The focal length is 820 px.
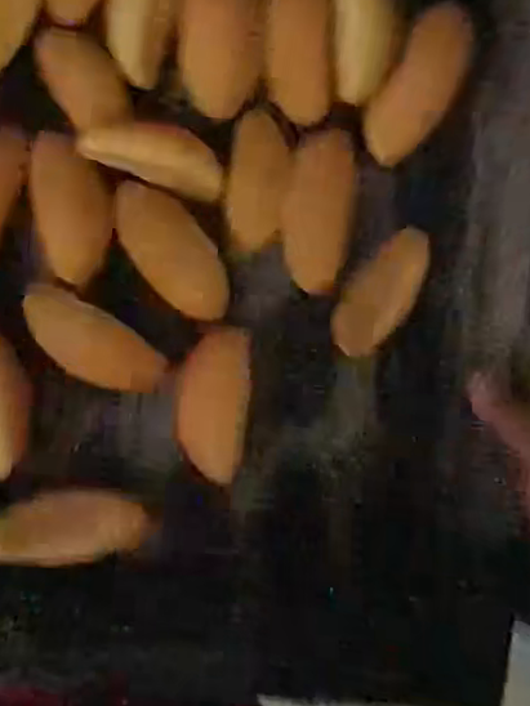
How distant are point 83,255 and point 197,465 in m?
0.141

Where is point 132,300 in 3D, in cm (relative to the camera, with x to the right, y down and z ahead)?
(-7.9, -3.1, 48.3)

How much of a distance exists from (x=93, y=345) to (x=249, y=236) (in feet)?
0.371

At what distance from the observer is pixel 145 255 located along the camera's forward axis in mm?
481

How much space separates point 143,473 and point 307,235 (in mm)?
171

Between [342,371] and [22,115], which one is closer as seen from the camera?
[22,115]

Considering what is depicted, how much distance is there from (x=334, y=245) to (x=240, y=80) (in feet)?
0.369

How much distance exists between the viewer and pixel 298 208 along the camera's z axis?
19.25 inches

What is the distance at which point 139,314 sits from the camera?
0.484 metres

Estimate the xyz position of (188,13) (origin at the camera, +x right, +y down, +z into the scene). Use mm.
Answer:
(-44, -197, 464)

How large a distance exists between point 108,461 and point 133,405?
36mm

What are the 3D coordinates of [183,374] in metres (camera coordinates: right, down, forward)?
(-0.048, 0.013, 0.489)

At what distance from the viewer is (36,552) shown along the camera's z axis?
459mm

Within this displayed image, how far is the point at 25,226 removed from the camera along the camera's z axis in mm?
462

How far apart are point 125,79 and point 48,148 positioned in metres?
0.061

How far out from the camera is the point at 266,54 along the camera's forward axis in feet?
1.556

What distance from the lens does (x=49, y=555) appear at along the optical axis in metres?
0.461

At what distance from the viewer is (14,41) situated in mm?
444

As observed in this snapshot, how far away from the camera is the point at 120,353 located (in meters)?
0.483
